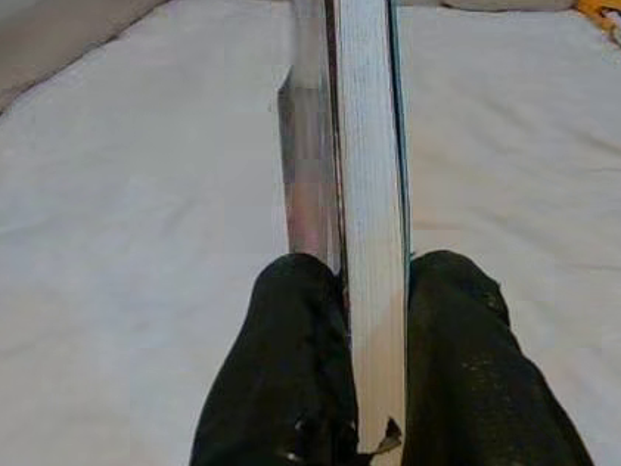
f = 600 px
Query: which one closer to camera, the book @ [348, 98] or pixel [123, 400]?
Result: I'd say the book @ [348, 98].
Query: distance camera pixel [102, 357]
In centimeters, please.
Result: About 33.6 centimeters.
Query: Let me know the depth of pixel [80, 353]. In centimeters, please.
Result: The camera is 33.7 centimeters from pixel [80, 353].
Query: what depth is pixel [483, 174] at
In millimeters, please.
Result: Estimated at 527 millimeters.
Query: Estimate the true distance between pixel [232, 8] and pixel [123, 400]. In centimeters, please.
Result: Roughly 74.6 centimeters in a straight line.
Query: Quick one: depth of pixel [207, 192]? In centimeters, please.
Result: It's 48.5 centimeters away.
